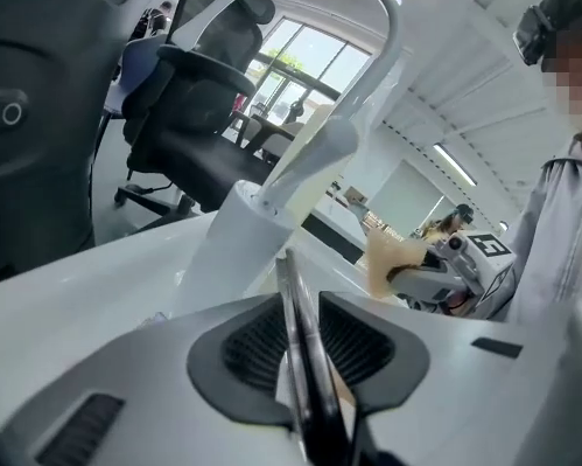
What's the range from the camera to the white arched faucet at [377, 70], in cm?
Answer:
8.6 cm
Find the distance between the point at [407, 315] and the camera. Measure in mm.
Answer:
69 mm
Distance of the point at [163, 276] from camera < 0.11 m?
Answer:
No
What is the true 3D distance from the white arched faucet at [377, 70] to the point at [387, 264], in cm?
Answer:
17.0 cm
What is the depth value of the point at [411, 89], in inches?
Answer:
76.0 in
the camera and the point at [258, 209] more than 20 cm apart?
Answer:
No
